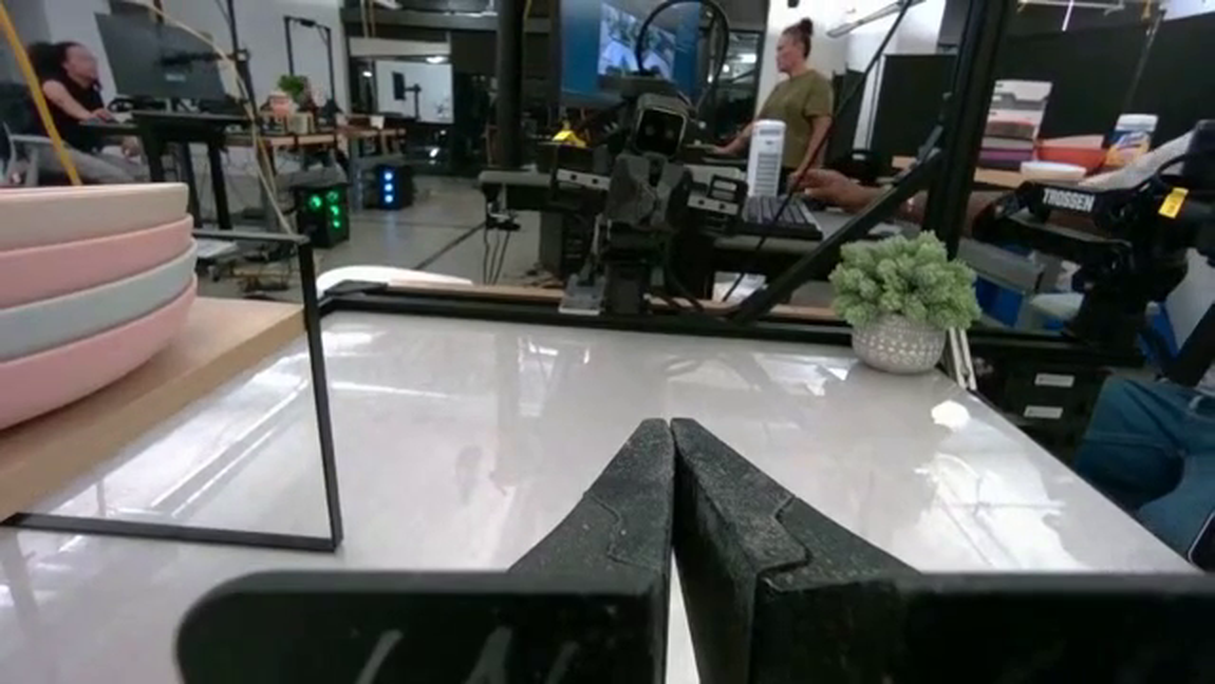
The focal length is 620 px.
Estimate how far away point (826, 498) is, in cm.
43.2
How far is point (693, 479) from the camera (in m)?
0.083
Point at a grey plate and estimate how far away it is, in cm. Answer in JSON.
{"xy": [44, 323], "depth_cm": 15.6}
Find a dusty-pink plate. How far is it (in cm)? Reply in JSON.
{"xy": [61, 373], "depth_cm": 16.4}
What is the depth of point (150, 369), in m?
0.219
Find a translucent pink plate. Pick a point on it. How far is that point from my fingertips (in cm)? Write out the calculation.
Where the fingertips would meet: pixel (669, 456), depth: about 11.0 cm
Translucent pink plate: pixel (52, 215), depth: about 15.6 cm
Forward = object depth - fingertip depth = 15.6 - 11.0 = 4.6 cm
Right of the fingertips: about -15.4 cm
Down from the fingertips: about -5.3 cm
Straight-line distance = sqrt(forward^2 + right^2 + down^2) = sqrt(4.6^2 + (-15.4)^2 + (-5.3)^2) = 16.9 cm
